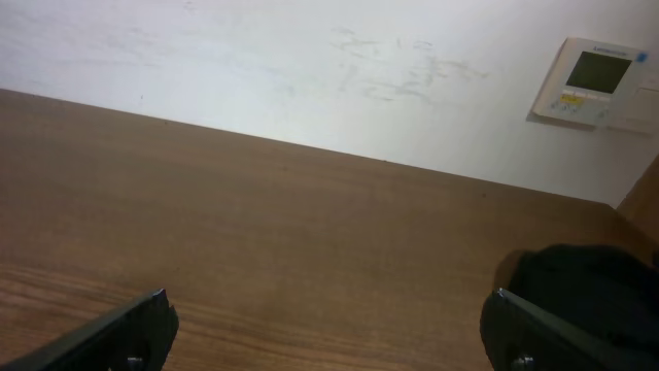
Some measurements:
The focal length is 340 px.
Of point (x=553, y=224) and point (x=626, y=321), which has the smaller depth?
point (x=626, y=321)
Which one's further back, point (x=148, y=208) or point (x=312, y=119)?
point (x=312, y=119)
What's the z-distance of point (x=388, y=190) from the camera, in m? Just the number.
0.533
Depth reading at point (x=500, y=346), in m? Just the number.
0.086
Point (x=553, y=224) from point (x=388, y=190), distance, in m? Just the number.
0.273
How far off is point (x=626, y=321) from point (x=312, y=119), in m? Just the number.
0.485
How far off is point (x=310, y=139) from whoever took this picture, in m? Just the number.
0.619
